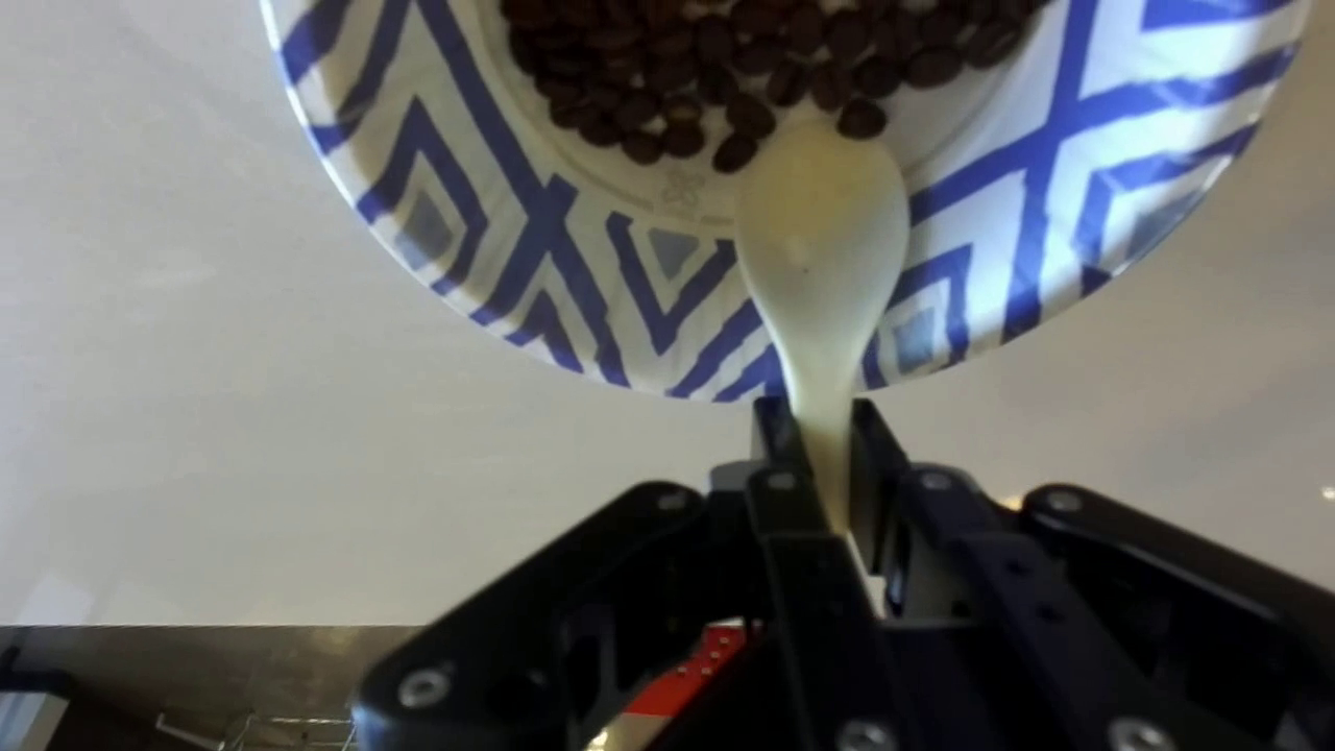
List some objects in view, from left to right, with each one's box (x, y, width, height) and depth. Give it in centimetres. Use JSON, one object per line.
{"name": "brown coffee bean", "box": [579, 116, 44, 31], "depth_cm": 15.9}
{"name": "brown coffee bean", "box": [612, 90, 47, 42], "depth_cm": 15.6}
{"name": "brown coffee bean", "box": [622, 131, 41, 35], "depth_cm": 16.2}
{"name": "brown coffee bean", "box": [661, 123, 45, 36], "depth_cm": 16.1}
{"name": "brown coffee bean", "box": [697, 65, 42, 40], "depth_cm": 15.4}
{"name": "brown coffee bean", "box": [712, 132, 46, 42], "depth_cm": 16.3}
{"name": "brown coffee bean", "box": [725, 94, 52, 46], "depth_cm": 15.9}
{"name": "brown coffee bean", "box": [732, 37, 53, 39], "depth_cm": 15.0}
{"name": "brown coffee bean", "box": [766, 58, 44, 49], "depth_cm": 15.4}
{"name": "brown coffee bean", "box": [810, 60, 43, 52], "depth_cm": 15.5}
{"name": "brown coffee bean", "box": [836, 99, 52, 41], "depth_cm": 15.7}
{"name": "brown coffee bean", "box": [852, 55, 48, 44], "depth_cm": 15.2}
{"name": "brown coffee bean", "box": [903, 47, 60, 42], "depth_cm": 14.9}
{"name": "brown coffee bean", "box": [964, 18, 59, 51], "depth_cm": 14.5}

